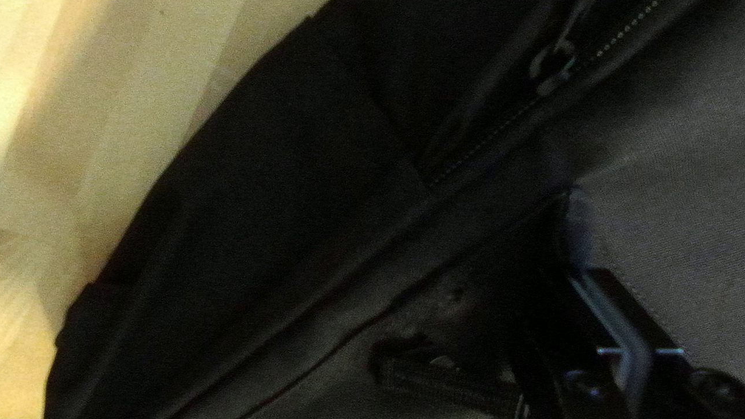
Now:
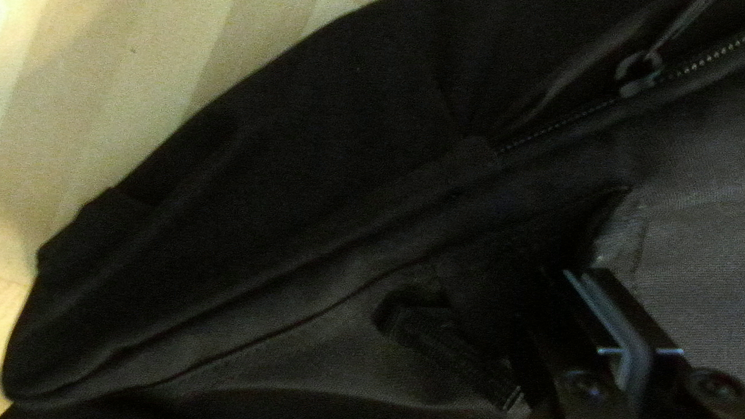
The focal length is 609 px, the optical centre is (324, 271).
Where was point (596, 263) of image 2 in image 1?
moved
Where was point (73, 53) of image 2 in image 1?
[104, 13]
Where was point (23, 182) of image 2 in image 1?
[53, 142]
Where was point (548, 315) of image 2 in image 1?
on the gripper
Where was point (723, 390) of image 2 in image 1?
on the gripper
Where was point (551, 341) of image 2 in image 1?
on the gripper
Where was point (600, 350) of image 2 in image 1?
on the gripper
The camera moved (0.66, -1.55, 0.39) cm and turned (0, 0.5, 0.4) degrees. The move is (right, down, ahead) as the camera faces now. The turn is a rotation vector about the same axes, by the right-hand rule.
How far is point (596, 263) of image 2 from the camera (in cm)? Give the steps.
Match in image 1: it moved, so can't triangulate
Depth ≈ 15.7 cm
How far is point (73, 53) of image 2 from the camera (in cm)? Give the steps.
Match in image 1: (104, 13)
Lens distortion: small
Corrected for the turn = (104, 13) rotated by (0, -0.5, -0.4) degrees = (96, 14)
Disparity in y = 14 − 53 = -39 px
Pixels from centre = 14 − 271 = -257 px
Depth = (focal length × move down − pixels from centre × move ahead) / disparity = (609 × (-1.55) − (-257) × 0.39) / (-39) = (-943.95 − (-100.23)) / (-39) = -843.72 / (-39) = 21.6 cm
